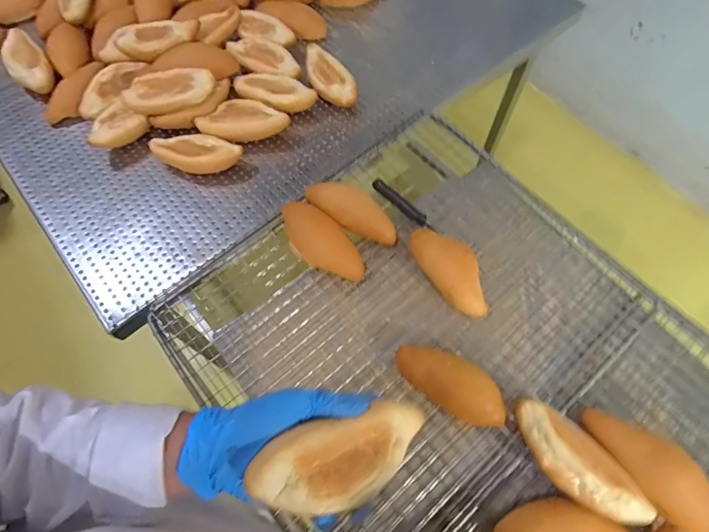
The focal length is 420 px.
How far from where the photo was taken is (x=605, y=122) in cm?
169.7

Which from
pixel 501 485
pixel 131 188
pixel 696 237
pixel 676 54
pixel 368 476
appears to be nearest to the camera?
pixel 368 476

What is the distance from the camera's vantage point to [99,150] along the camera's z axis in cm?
71.4

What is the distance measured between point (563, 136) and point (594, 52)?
339 millimetres

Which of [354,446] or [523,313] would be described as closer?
[354,446]

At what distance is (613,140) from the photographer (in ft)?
5.631

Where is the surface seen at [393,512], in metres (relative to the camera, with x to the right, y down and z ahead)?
(0.044, 0.277, 0.475)

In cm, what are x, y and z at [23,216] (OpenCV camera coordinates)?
(-131.0, -19.5, 167.3)

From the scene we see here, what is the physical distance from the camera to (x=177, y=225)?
65.6 cm

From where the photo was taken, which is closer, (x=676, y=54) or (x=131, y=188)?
(x=131, y=188)

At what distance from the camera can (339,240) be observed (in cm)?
55.6

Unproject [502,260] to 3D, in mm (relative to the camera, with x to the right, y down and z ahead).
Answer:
(217, -8, 618)

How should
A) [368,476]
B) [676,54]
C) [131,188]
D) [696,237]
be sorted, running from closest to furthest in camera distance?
[368,476] → [131,188] → [676,54] → [696,237]

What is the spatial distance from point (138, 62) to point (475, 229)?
2.090 feet

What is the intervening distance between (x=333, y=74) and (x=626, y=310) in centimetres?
58.1

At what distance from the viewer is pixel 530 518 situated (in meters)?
0.447

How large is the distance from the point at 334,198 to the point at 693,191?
5.566ft

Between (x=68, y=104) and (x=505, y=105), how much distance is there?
0.973 meters

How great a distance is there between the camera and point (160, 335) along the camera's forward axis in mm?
550

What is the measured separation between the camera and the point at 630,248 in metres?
1.823

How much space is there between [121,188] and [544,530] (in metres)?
0.743

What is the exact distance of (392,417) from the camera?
34.2 centimetres

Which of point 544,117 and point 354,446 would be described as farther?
point 544,117
